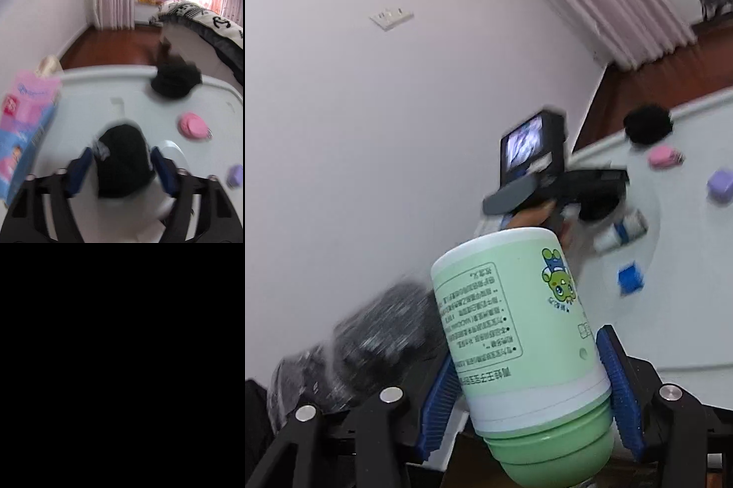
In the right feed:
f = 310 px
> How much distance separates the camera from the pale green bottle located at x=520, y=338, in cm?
The depth is 8.4 centimeters.
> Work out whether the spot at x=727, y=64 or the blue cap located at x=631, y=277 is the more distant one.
I think the spot at x=727, y=64.
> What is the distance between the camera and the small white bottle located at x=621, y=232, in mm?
The small white bottle located at x=621, y=232 sits about 331 millimeters away.
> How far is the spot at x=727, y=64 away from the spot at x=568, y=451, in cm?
The distance is about 170.3 centimeters.
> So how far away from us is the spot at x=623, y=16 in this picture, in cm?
138.0 centimeters from the camera.
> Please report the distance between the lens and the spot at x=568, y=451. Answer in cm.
7.2 centimeters or so.
